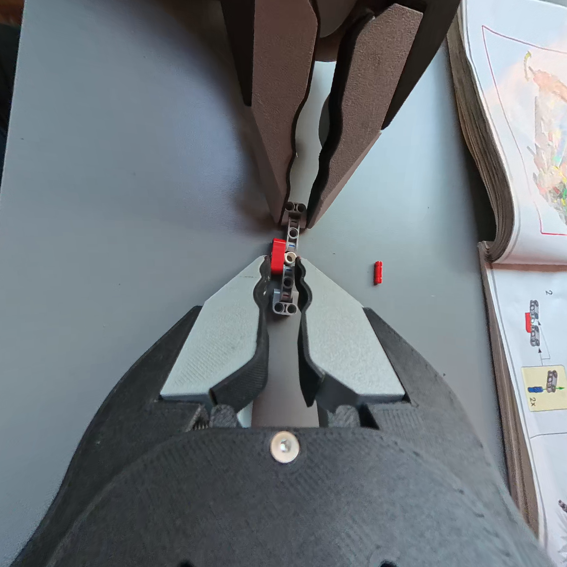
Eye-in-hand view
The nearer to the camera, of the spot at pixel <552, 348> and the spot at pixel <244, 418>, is the spot at pixel <244, 418>.
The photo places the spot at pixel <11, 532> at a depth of 11 cm.
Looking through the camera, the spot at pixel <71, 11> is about 15 cm away.
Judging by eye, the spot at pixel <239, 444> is 5 cm from the camera.
